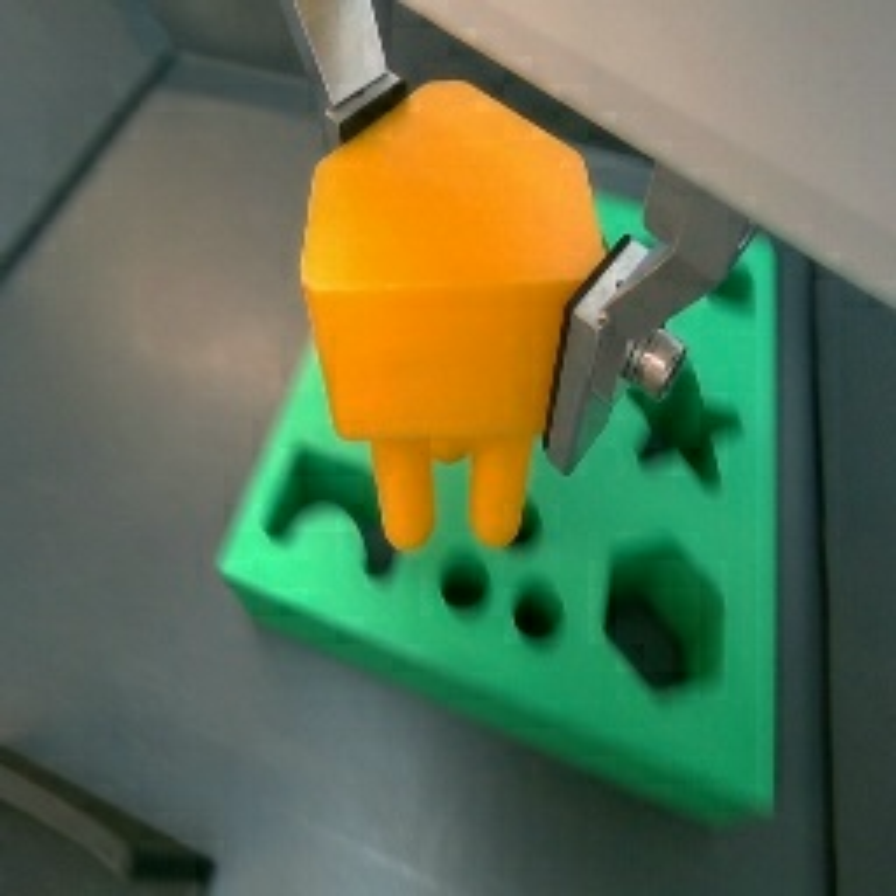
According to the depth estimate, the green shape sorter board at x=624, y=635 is 27.1 cm from the camera.
